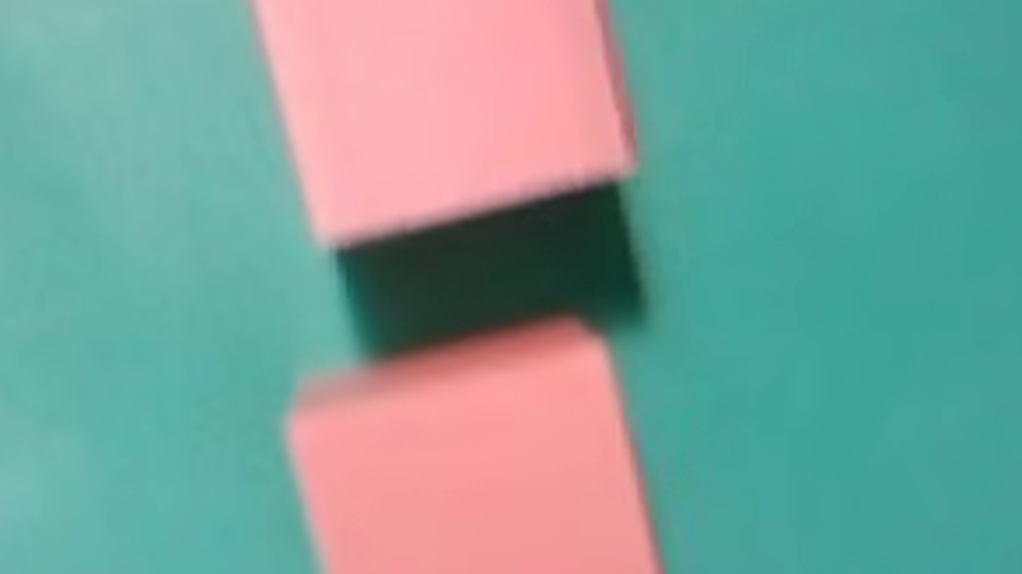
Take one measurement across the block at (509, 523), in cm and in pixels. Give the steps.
True size ≈ 3.0 cm
Edges: (324, 571), (643, 490)
Size in pixels = √((643 − 324)² + (571 − 490)²) = 329 px
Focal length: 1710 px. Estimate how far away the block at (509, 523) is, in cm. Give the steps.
Distance = focal length × true size / size in pixels = 1710 × 3.0 / 329 = 15.6 cm
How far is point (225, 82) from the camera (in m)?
0.176
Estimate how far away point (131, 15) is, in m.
0.174
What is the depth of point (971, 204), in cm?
18.4
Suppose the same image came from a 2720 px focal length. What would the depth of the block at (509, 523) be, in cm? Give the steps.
Distance = focal length × true size / size in pixels = 2720 × 3.0 / 329 = 24.8 cm
